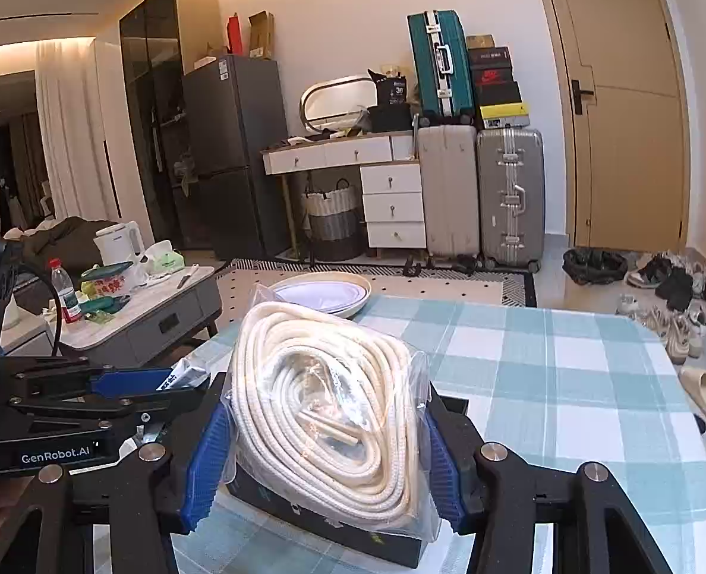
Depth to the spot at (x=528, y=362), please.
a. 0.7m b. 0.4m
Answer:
b
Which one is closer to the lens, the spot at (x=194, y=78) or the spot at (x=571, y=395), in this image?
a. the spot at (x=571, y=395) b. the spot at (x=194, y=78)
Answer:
a
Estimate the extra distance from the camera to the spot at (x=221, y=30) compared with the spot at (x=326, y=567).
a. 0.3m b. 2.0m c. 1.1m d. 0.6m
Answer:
b
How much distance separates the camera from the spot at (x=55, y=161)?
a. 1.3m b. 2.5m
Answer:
b
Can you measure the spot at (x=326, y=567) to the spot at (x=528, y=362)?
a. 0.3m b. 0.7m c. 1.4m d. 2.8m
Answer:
a
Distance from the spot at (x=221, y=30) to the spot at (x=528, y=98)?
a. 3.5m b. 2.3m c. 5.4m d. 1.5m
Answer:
b
